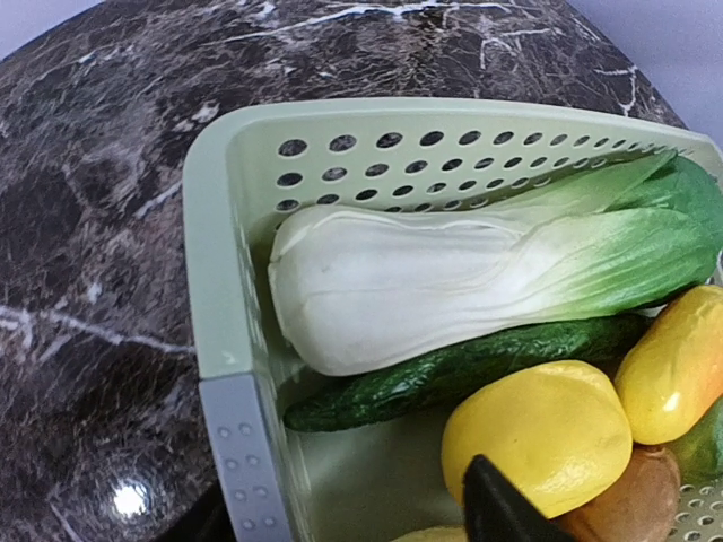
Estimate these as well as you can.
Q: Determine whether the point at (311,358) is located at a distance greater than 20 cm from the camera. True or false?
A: false
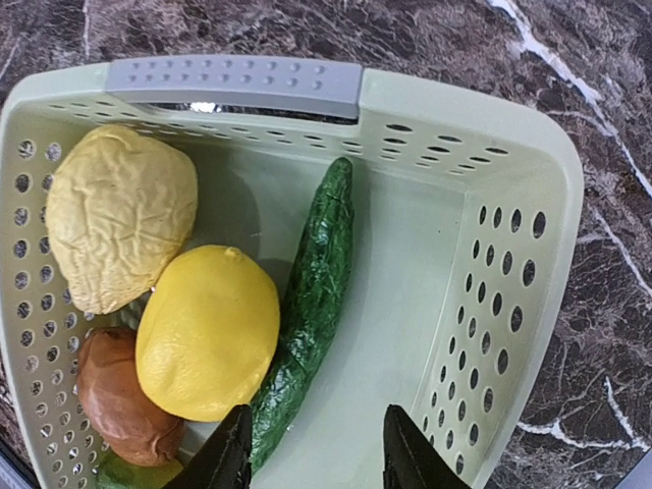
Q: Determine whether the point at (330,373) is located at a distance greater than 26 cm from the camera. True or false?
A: false
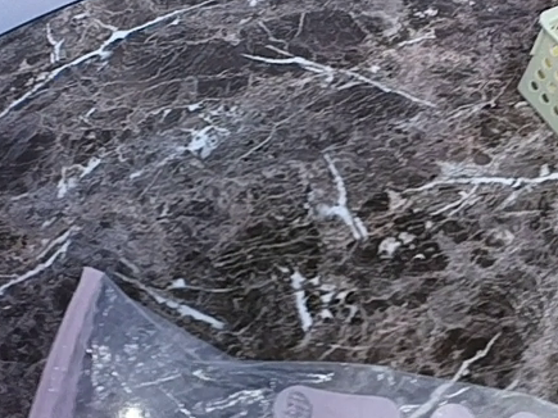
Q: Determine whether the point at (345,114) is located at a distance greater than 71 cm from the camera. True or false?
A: false
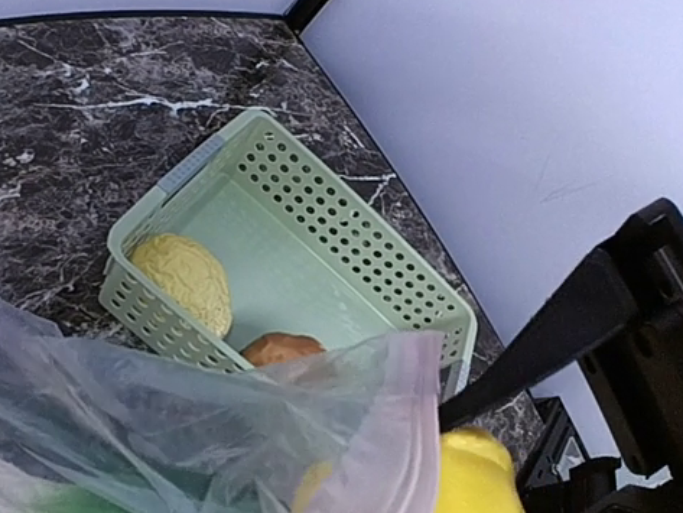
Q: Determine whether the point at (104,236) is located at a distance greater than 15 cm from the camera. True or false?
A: true
